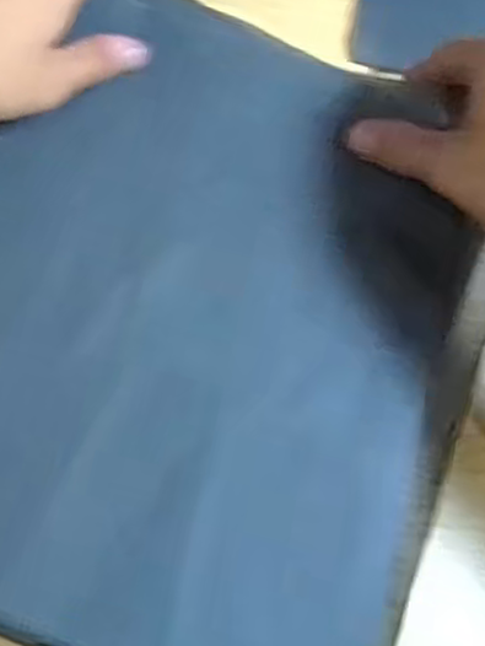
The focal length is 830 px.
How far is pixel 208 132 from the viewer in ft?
1.13

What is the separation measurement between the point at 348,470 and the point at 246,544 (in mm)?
46

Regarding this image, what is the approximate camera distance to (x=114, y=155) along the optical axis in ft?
1.10

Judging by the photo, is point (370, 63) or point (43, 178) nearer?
point (43, 178)

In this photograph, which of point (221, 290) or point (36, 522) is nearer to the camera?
point (36, 522)

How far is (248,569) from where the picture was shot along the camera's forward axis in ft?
0.98

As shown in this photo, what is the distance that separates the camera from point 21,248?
31.8 centimetres

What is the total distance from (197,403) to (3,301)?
0.08 metres

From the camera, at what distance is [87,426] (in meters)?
0.31

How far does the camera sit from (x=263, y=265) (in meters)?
0.33

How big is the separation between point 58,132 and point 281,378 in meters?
0.13

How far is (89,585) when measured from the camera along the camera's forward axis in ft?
0.95

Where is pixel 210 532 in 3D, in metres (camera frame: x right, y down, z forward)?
(-0.012, 0.071, 0.300)

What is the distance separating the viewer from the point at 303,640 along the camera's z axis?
29.5 cm

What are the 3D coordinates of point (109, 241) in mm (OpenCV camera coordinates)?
(-53, -33, 327)

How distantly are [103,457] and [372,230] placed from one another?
140 mm

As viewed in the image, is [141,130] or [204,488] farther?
[141,130]

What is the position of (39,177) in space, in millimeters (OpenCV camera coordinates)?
(-82, -59, 327)

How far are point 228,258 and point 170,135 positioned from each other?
59mm

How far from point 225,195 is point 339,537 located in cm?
13.5

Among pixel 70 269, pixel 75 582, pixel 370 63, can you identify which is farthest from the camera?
pixel 370 63

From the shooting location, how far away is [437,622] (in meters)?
0.34

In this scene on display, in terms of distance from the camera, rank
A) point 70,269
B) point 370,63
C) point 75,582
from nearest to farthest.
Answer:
1. point 75,582
2. point 70,269
3. point 370,63
